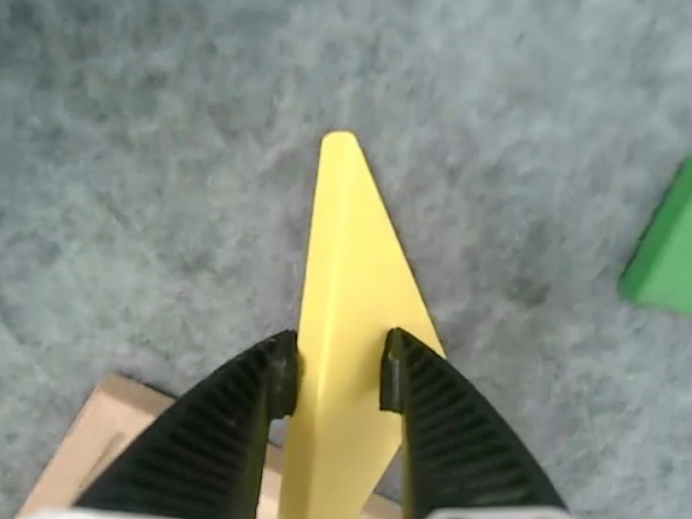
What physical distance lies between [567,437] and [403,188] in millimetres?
92

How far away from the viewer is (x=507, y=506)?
7.8 cm

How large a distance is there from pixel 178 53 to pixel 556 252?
97 mm

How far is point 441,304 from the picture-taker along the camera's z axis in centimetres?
13.8

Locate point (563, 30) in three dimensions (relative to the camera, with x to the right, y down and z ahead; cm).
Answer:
(4.4, -4.7, 11.2)

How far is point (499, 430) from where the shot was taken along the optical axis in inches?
3.69

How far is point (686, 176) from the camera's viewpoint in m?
0.123

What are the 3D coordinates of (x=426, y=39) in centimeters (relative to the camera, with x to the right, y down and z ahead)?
(1.6, -4.5, 11.1)

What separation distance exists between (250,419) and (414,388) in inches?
1.26

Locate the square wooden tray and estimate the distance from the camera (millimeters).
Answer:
(70, 462), 146 millimeters

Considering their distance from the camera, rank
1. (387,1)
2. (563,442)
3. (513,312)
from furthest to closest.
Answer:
(563,442), (513,312), (387,1)

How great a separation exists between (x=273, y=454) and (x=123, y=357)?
0.162ft

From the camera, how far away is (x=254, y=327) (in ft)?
0.457

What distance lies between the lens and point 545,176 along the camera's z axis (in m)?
0.125

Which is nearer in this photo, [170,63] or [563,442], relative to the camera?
[170,63]

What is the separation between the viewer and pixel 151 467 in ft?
0.276

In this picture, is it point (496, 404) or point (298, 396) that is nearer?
point (298, 396)

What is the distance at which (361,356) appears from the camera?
0.128 meters
